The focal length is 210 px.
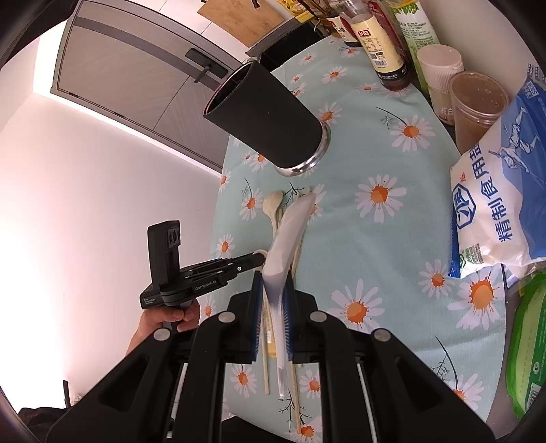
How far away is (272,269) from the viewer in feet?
0.37

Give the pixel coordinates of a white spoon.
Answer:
(290,231)

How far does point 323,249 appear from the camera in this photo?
248 millimetres

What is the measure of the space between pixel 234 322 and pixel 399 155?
0.25 metres

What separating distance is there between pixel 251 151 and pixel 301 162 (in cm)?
18.2

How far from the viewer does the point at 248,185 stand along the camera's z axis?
41.0 cm

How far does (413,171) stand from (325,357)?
22.0 cm

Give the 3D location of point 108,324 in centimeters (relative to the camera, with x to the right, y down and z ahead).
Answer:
(-105.5, 64.2, 94.0)

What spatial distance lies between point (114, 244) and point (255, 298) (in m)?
1.44

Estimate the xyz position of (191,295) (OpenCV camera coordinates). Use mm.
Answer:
(-94, 82, 225)

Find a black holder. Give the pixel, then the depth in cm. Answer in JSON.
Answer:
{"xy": [266, 119], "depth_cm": 23.8}

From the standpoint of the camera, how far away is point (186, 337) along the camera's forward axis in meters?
0.07

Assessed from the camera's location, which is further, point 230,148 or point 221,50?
point 221,50

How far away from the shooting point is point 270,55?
0.78 metres

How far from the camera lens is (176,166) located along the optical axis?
1559 millimetres

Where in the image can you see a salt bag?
(494, 204)

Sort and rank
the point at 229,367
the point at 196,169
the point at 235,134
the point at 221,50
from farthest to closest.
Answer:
the point at 196,169 → the point at 221,50 → the point at 229,367 → the point at 235,134

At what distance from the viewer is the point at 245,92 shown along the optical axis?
0.674 feet

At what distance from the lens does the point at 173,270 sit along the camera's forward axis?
9.89 inches

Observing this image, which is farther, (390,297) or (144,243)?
(144,243)
